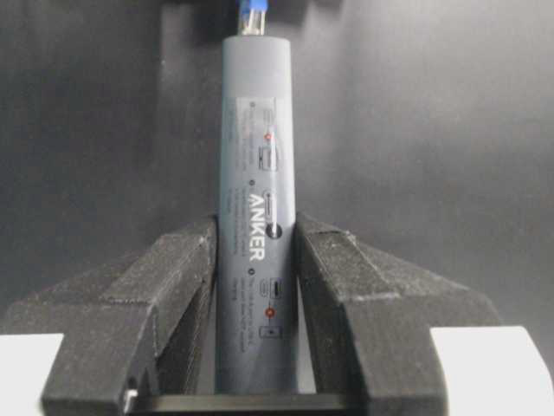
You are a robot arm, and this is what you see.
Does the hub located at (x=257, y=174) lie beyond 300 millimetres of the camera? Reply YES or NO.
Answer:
NO.
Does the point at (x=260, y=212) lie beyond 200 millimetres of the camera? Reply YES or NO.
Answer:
NO.
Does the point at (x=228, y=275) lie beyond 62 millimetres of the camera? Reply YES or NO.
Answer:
YES.
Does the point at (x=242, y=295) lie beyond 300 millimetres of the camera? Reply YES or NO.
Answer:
NO.
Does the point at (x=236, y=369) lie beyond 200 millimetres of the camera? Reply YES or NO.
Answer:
NO.
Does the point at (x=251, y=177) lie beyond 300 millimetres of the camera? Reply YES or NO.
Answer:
NO.
